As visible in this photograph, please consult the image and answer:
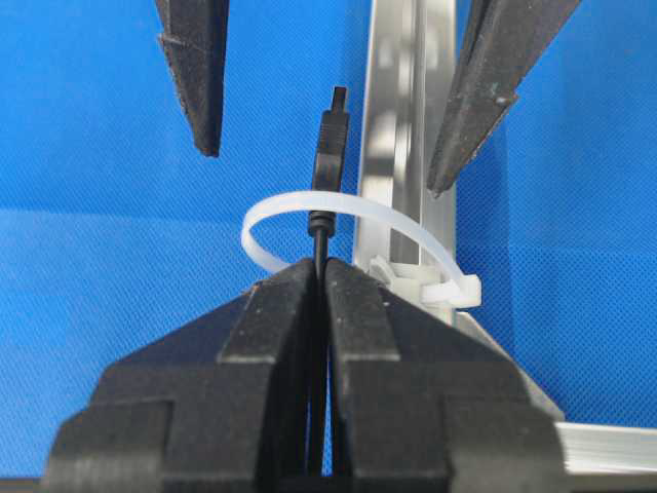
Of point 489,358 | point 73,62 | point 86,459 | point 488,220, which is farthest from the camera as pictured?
point 73,62

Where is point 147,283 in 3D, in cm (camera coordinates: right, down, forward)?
(-5.9, 0.9, 22.2)

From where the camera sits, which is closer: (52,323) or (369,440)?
(369,440)

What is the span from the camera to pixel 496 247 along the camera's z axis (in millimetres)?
223

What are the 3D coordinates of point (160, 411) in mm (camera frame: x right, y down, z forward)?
(-17, 16, 70)

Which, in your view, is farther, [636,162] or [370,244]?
[636,162]

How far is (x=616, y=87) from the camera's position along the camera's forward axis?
0.251 m

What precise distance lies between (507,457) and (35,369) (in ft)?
0.600

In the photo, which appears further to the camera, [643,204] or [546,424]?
[643,204]

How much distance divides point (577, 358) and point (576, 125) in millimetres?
89

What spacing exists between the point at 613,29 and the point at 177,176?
0.180 meters

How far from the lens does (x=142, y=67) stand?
0.265 metres

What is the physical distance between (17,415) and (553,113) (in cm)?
21.0

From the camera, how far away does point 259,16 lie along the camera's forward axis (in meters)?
0.274

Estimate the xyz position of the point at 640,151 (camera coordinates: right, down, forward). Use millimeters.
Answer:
(113, -37, 238)

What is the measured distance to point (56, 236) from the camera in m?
0.231

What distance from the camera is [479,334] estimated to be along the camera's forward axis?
0.611 ft

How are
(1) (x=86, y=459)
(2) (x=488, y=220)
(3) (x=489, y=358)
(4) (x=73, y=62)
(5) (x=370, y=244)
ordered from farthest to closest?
(4) (x=73, y=62)
(2) (x=488, y=220)
(5) (x=370, y=244)
(3) (x=489, y=358)
(1) (x=86, y=459)

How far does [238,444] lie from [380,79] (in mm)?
179

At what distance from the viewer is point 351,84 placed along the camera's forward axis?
25.7 cm

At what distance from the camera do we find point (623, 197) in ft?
0.754

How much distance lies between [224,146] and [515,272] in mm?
113

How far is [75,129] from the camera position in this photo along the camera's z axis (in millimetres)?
252
